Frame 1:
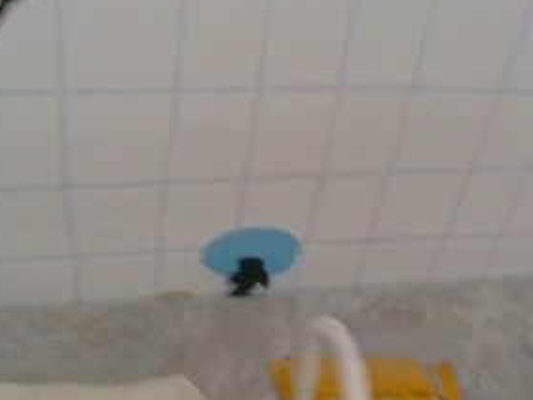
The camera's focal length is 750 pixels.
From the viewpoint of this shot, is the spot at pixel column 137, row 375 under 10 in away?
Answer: no
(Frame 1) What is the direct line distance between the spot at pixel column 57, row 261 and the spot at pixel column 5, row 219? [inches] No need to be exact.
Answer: 2 in
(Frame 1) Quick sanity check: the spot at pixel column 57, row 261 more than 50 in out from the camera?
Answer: no
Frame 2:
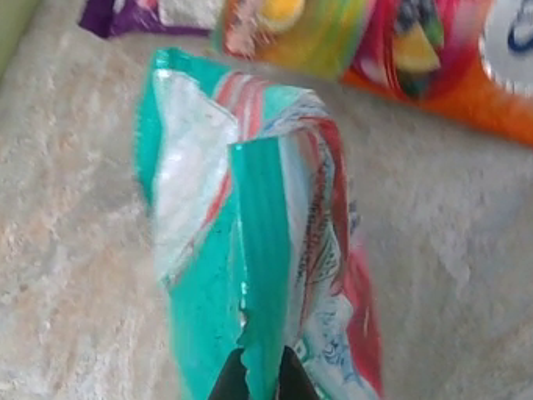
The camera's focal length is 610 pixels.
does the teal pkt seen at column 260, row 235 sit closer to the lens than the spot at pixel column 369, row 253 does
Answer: yes
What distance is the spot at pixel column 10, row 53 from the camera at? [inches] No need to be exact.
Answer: 14 in
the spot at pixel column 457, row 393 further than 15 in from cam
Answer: no
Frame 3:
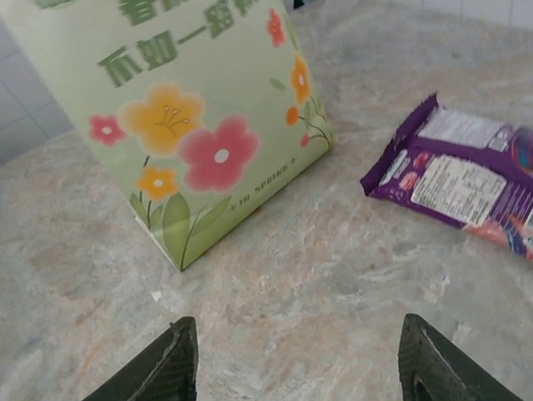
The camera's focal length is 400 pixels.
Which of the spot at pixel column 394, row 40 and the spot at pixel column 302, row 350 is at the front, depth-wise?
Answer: the spot at pixel column 302, row 350
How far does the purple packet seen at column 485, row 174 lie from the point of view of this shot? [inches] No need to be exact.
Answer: 12 in
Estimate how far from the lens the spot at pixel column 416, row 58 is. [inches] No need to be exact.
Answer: 20 in
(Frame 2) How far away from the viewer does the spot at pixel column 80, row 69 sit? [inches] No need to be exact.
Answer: 13 in
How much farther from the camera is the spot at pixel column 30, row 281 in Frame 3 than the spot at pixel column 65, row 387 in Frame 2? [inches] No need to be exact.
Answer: 5 in
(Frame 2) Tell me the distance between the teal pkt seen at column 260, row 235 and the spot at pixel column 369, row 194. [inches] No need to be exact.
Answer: 7 in
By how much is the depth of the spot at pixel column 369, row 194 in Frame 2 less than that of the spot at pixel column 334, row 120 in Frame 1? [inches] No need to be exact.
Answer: 14 in
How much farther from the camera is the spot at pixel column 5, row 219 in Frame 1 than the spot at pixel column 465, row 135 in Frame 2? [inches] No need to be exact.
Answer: 14 in
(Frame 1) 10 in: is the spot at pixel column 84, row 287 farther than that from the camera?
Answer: yes
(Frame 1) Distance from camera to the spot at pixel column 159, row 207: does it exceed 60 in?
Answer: no
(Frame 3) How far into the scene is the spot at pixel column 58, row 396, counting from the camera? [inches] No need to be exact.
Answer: 13 in
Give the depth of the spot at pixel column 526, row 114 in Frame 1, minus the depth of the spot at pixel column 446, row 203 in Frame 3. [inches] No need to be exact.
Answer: 13 in
